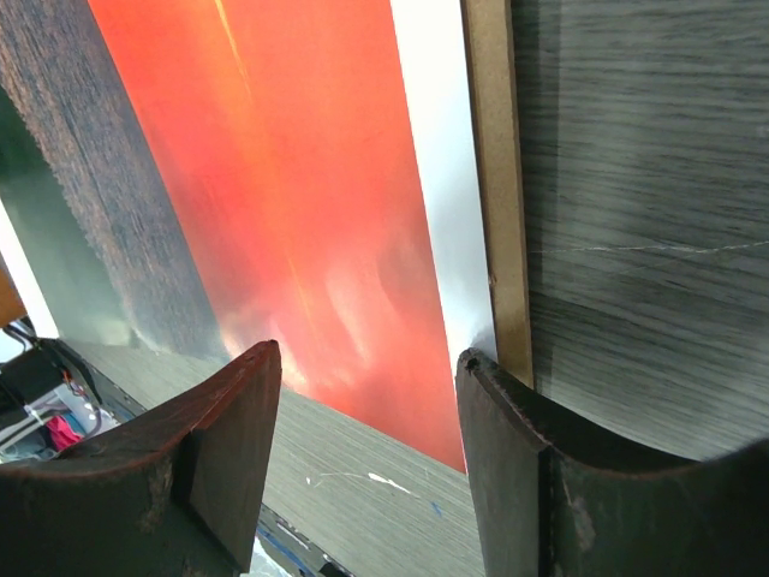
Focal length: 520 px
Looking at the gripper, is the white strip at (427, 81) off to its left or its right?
Right
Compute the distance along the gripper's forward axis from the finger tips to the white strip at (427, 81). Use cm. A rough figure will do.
2 centimetres
